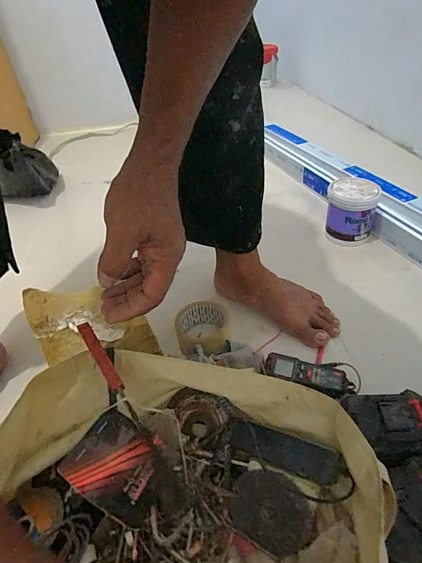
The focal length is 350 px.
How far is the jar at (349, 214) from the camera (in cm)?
80.8
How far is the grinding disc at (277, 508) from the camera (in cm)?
37.7
